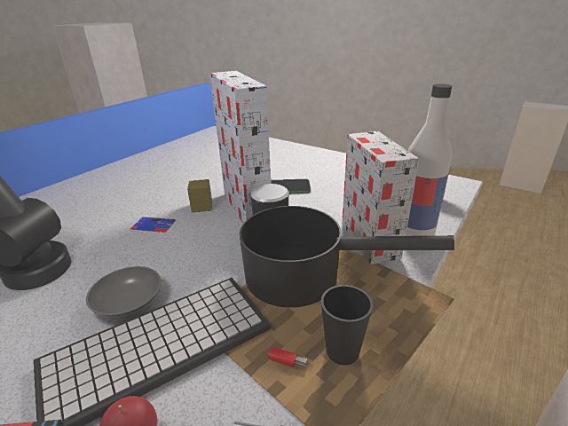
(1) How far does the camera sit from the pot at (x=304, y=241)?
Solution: 71.0 centimetres
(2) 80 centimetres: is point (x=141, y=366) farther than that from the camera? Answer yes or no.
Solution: no
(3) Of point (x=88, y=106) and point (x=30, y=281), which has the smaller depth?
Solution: point (x=30, y=281)
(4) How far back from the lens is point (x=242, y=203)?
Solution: 77.1 centimetres
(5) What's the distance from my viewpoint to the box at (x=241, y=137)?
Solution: 68.2 centimetres
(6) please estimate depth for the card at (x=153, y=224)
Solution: 81.8 centimetres
